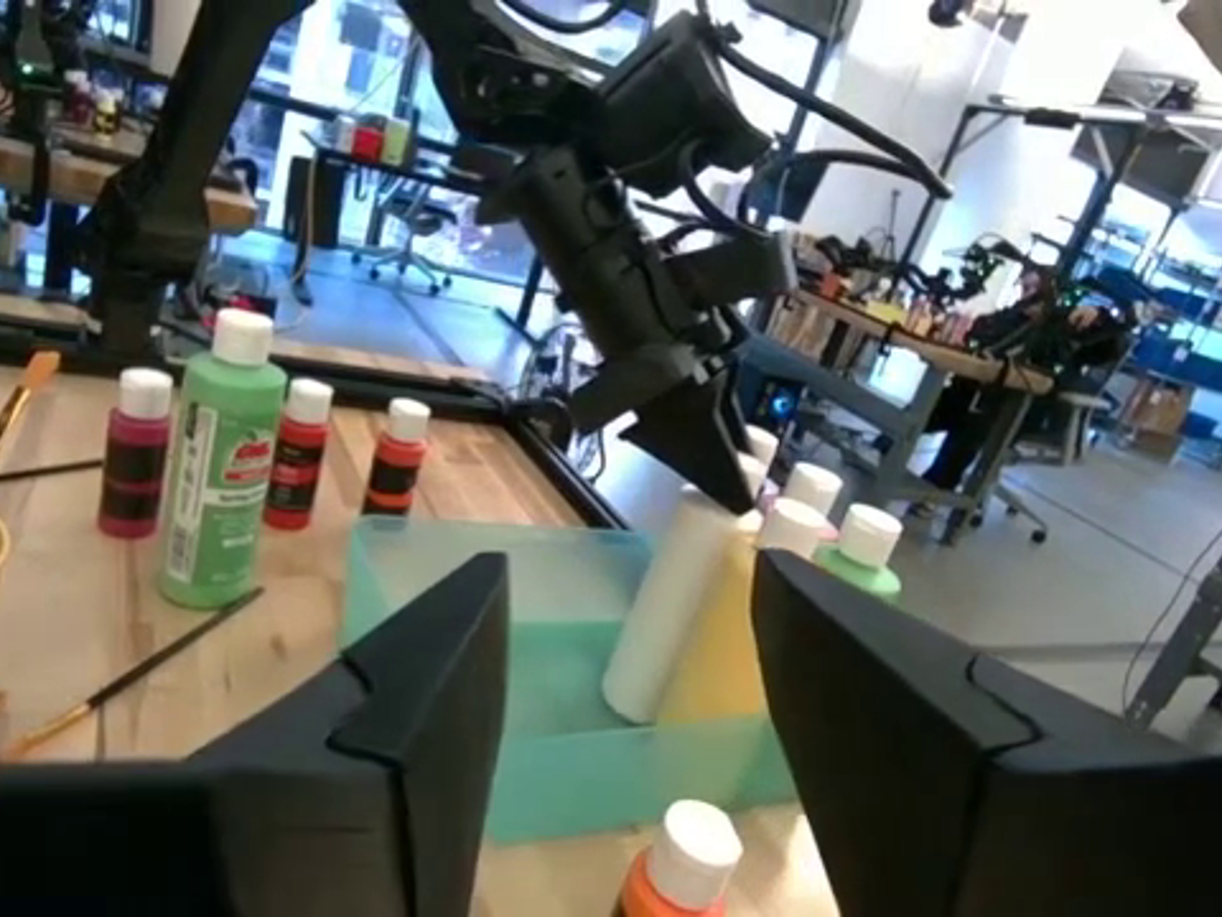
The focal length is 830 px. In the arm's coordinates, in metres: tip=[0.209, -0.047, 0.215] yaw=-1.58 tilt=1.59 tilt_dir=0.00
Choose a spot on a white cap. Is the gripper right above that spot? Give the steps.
White cap: pixel (696, 849)
Spot straight below the gripper: below the image
Error right in the image ≈ 0.067 m
Error up in the image ≈ 0.108 m
Image right, in the arm's axes = (cos(yaw), sin(yaw)) = (cos(-1.58), sin(-1.58)) = (-0.009, -1.000)
Image up, in the arm's axes = (-sin(yaw), cos(yaw)) = (1.000, -0.009)
Move = error right × image right + error up × image up = 0.067 × (-0.009, -1.000) + 0.108 × (1.000, -0.009) = (0.107, -0.068) m
New position = tip + move = (0.209, -0.047) + (0.107, -0.068) = (0.316, -0.115) m
Distance to move = √(0.107² + (-0.068)²) = 0.127 m
Lined up (within 0.02 m)? 0.127 ≥ 0.02, so no
